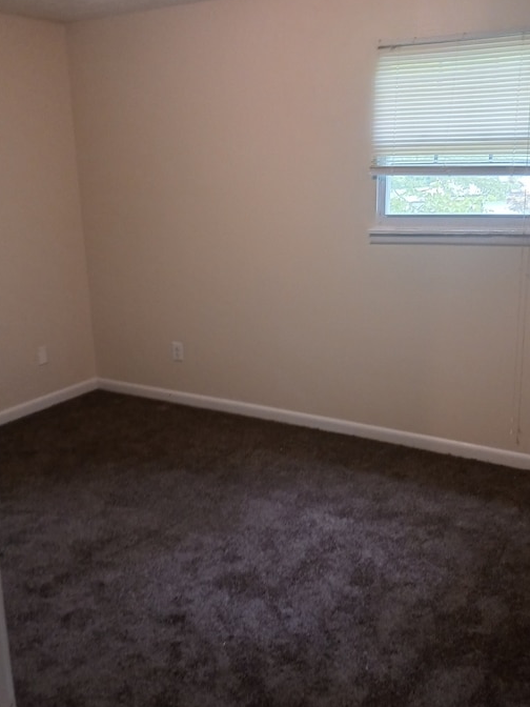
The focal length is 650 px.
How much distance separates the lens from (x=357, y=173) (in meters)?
3.48

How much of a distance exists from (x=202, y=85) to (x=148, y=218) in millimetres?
897

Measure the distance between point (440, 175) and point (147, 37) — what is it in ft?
6.59

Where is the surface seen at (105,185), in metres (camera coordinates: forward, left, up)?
(4.39, 1.06, 1.12)

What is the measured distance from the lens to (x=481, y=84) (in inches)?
121

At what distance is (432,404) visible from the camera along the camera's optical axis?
11.7 ft

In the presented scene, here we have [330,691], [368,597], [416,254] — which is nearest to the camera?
[330,691]

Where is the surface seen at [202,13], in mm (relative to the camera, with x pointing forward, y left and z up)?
(3743, 357, 1945)

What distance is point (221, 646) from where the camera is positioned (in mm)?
2160

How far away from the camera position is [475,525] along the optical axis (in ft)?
9.33

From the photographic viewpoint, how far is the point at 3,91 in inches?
155

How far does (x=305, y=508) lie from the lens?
3029 millimetres

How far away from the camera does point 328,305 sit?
376cm

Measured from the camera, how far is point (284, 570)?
8.41ft

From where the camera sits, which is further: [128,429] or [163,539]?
[128,429]

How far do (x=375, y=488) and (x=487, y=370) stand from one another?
848mm

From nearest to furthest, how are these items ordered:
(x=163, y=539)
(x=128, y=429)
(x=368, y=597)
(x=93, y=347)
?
(x=368, y=597) → (x=163, y=539) → (x=128, y=429) → (x=93, y=347)

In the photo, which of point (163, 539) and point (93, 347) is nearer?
point (163, 539)

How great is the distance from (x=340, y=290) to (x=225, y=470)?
1.19 m

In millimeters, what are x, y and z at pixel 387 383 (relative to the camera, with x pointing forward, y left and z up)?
(3678, -691, -169)

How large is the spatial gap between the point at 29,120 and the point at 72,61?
1.71 ft

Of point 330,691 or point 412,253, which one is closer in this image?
point 330,691

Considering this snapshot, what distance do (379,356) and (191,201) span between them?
151 cm
